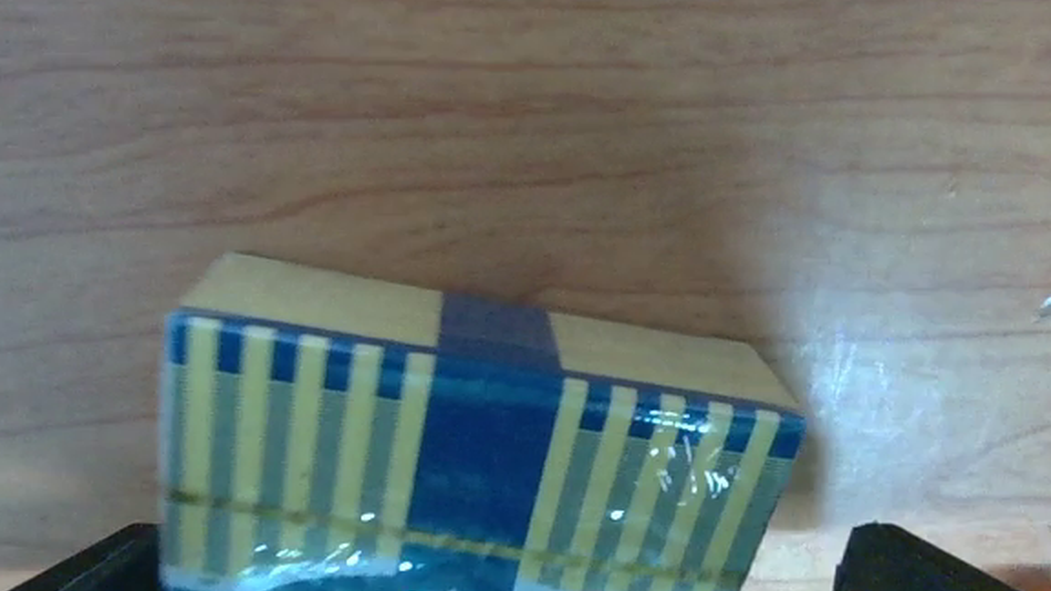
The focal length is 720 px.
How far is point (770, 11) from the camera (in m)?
0.077
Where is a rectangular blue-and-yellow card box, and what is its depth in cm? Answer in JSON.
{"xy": [464, 518], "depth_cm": 7.5}
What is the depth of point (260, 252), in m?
0.084
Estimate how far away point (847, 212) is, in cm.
8.5
